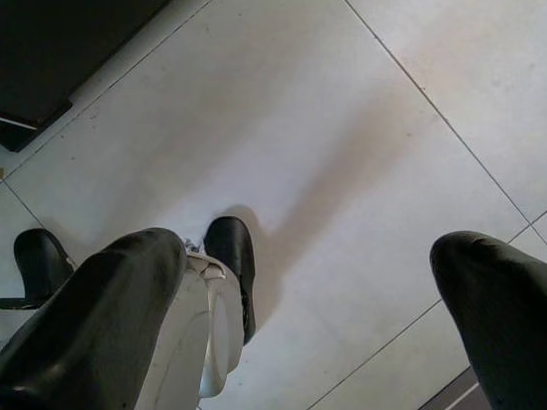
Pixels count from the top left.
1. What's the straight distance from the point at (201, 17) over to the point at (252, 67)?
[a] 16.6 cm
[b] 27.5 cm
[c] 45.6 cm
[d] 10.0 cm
d
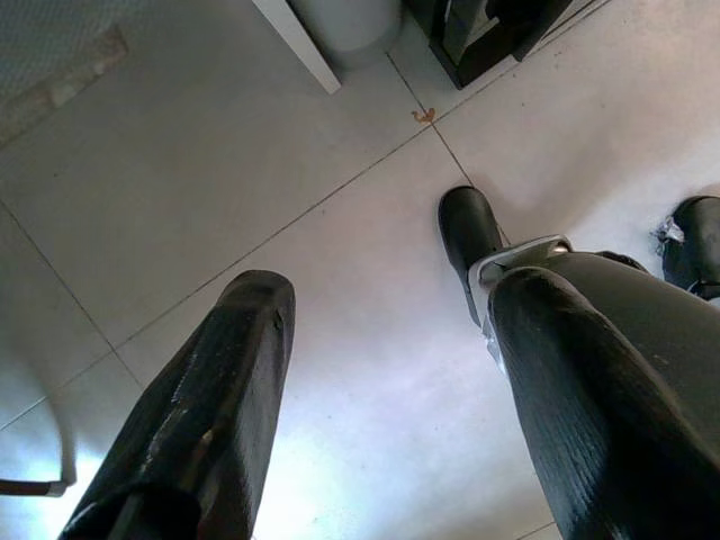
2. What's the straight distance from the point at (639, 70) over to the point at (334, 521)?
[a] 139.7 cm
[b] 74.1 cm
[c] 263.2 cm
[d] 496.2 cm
b
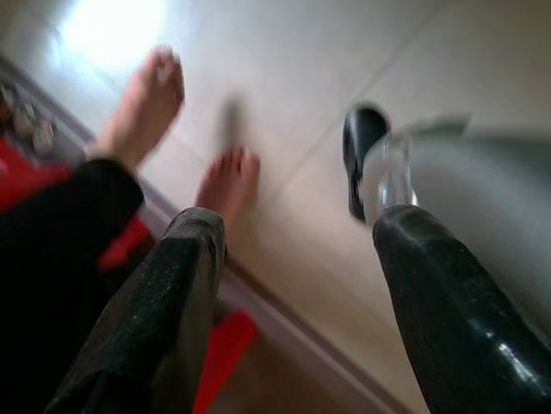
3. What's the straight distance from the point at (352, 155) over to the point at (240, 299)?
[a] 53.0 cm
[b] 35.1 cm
b
